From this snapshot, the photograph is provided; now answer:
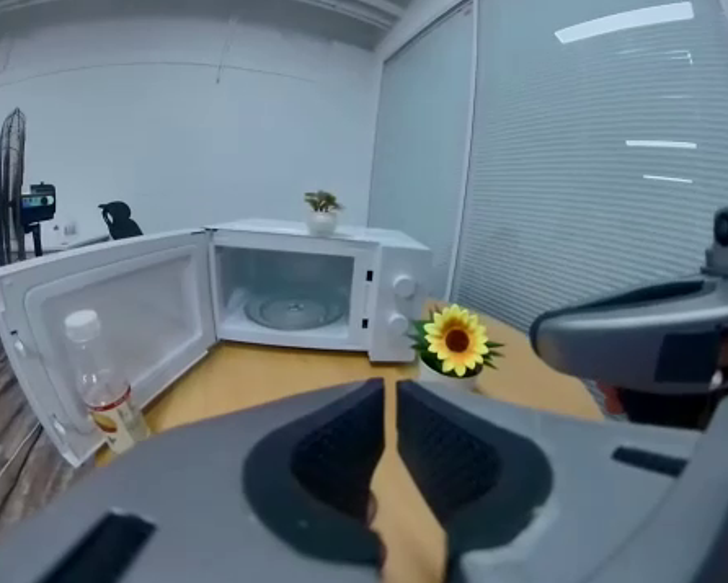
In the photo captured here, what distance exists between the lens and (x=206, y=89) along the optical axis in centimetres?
143.6

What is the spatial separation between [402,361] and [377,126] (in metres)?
2.128

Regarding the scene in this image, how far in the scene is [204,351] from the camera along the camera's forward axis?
0.464 m

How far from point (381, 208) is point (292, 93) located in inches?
50.30

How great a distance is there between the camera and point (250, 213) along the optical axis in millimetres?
1876

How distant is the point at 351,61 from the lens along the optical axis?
1.732m

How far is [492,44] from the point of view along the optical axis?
739mm

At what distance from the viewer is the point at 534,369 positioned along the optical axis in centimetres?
49.9

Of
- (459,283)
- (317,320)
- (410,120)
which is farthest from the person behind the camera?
(410,120)

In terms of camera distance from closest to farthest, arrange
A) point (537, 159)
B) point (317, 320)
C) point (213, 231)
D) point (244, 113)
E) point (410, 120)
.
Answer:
point (213, 231)
point (317, 320)
point (537, 159)
point (410, 120)
point (244, 113)

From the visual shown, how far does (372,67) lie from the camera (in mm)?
1805

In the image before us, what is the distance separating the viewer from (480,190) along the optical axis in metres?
0.986

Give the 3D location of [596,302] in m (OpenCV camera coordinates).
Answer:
(0.106, 0.009, 0.086)

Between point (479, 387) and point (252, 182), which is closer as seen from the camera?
point (479, 387)

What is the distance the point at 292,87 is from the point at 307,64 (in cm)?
27.8

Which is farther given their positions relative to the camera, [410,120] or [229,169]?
[229,169]

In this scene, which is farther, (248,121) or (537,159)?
(248,121)

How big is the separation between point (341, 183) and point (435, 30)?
1421 millimetres

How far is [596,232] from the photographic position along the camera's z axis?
0.570m

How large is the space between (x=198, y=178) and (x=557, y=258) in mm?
2340

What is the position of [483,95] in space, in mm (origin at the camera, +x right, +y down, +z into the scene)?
(558, -927, 862)

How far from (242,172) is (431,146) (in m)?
1.481

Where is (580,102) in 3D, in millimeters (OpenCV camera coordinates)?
(742, -641, 505)
